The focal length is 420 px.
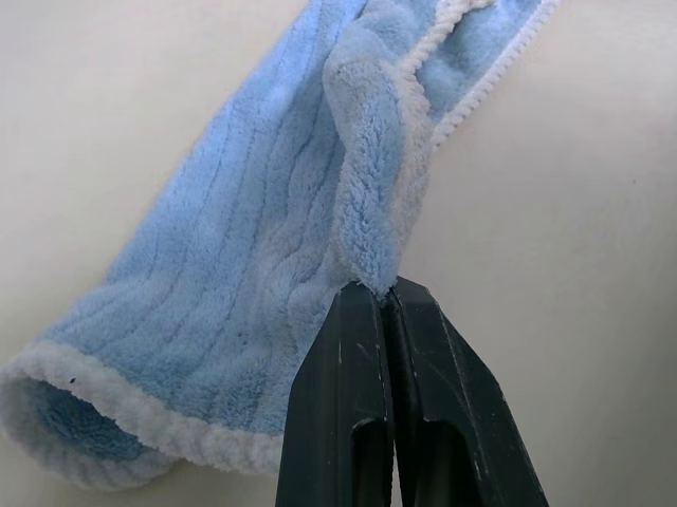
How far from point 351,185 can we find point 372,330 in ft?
0.121

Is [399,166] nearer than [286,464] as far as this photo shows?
No

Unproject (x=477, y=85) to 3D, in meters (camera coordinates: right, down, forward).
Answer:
(0.063, -0.078, 0.189)

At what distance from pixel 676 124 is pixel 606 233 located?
7.8 cm

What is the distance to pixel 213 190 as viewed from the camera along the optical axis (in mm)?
156

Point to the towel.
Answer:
(266, 243)

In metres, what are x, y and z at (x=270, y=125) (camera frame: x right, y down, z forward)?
(-0.028, -0.054, 0.173)

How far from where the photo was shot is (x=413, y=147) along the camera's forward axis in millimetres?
96

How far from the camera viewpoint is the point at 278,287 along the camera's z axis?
0.121 meters

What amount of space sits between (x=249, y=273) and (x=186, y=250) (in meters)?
0.025

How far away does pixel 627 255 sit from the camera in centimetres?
16.4

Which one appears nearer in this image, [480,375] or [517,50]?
[480,375]

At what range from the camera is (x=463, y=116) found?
0.185m

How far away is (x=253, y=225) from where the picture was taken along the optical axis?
0.148 metres

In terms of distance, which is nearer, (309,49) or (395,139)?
(395,139)

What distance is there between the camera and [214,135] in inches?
6.72

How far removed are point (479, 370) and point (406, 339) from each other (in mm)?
12

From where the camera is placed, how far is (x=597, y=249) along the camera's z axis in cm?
16.5
